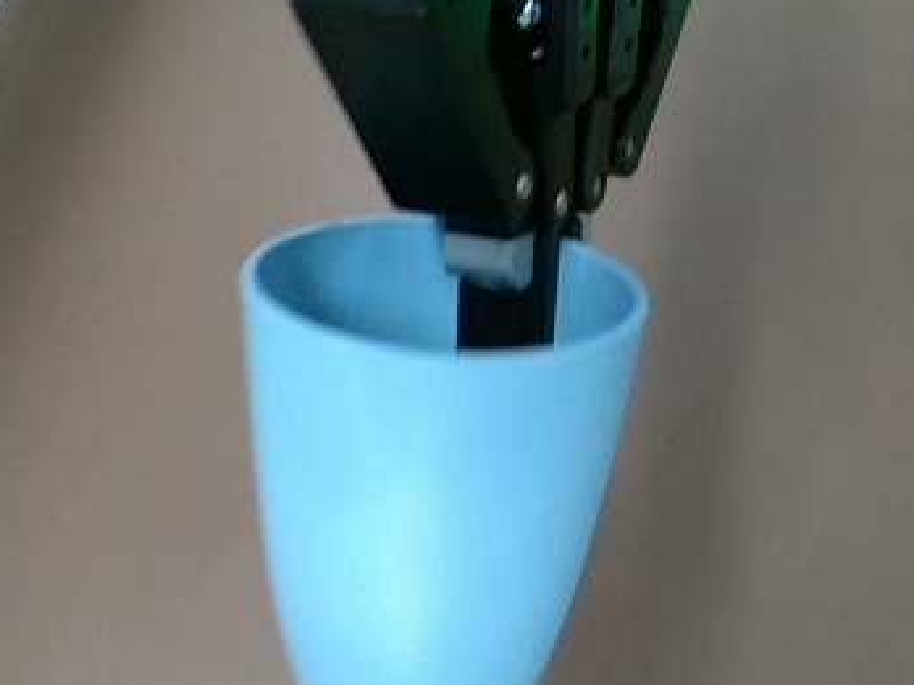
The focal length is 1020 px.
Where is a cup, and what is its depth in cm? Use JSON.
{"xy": [432, 473], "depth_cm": 24.7}
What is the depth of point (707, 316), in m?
0.546
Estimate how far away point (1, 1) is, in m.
0.751
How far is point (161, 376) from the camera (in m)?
0.592
